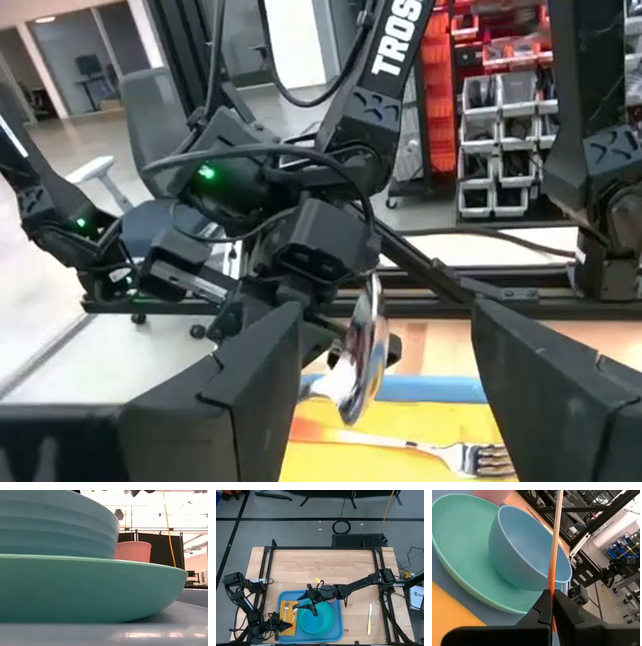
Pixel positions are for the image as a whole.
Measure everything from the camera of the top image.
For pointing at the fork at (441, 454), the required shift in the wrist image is down.
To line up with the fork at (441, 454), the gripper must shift right.
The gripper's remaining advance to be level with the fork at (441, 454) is 13.9 centimetres.
